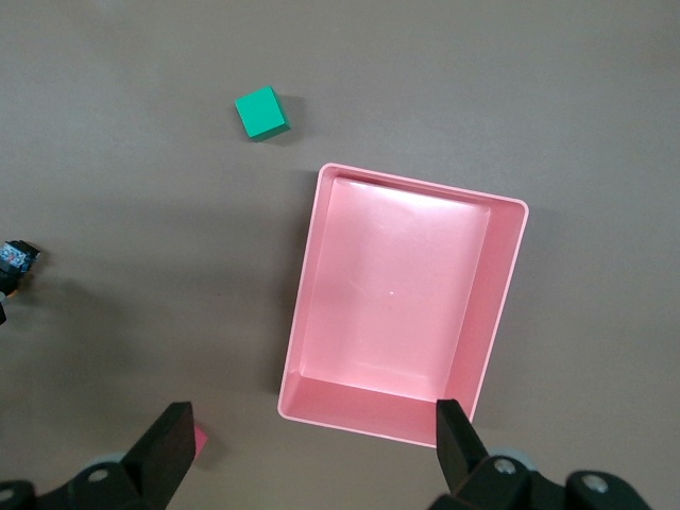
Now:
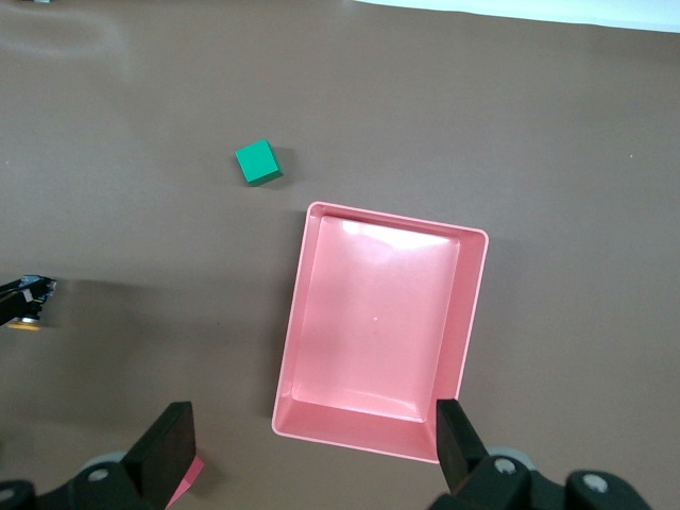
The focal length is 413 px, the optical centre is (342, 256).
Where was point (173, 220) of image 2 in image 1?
[167, 179]
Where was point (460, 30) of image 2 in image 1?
out of view
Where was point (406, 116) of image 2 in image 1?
[436, 59]
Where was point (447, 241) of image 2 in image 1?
[477, 210]
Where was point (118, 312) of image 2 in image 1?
[110, 281]
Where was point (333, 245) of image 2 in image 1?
[346, 212]
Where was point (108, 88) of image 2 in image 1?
[84, 20]
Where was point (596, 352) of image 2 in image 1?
[633, 334]
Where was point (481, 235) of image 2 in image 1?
[520, 206]
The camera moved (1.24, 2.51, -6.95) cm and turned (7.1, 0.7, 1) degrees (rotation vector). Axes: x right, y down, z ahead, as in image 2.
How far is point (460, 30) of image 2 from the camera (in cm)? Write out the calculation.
Match in image 1: out of view, so can't triangulate
Depth ~ 62.0 cm
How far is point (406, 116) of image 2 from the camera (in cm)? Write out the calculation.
Match in image 1: (436, 59)
Lens distortion: small
Corrected for the turn = (436, 59) rotated by (-7.1, -0.7, -1) degrees = (423, 118)
Shift in x = 423 - 406 = 17 px
Pixels from centre = 423 - 342 = 81 px
Depth = (focal length * move right - pixels from centre * move ahead) / shift = (413 * 1.24 - 81 * (-6.95)) / 17 = (512.12 - (-562.95)) / 17 = 1075.07 / 17 = 63.2 cm
